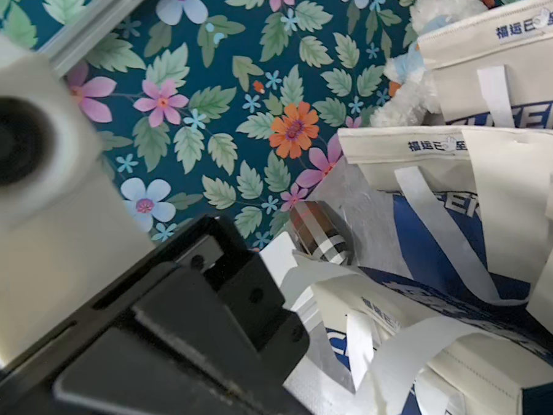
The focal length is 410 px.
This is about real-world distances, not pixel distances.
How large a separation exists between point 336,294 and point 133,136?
0.489 meters

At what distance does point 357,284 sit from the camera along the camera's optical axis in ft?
0.952

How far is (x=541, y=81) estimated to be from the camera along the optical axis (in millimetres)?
316

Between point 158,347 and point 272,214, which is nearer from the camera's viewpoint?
point 158,347

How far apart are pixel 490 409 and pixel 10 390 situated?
0.210m

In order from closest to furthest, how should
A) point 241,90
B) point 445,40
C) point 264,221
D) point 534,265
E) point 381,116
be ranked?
point 534,265 → point 445,40 → point 381,116 → point 241,90 → point 264,221

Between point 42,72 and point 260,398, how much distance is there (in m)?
0.087

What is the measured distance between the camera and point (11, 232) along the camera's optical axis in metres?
0.124

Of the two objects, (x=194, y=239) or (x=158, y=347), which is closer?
(x=158, y=347)

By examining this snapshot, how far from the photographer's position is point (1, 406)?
12.7cm

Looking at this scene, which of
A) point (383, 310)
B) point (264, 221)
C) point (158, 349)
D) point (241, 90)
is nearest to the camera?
point (158, 349)

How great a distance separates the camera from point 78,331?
137mm

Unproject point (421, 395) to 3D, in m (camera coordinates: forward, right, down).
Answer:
(0.234, 0.088, 0.107)

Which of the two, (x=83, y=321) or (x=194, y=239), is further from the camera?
(x=194, y=239)

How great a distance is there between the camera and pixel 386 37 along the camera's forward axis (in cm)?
79.7

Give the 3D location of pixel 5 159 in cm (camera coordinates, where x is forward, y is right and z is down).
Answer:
(11.0, -5.7, -1.0)

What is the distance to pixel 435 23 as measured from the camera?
0.648m

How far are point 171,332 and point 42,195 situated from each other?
1.79 inches

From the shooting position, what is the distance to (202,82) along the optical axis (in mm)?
700

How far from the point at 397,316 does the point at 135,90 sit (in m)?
0.540

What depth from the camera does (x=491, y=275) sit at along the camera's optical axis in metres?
0.347

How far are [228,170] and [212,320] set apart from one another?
2.132ft

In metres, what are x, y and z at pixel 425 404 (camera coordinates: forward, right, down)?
(0.232, 0.090, 0.111)
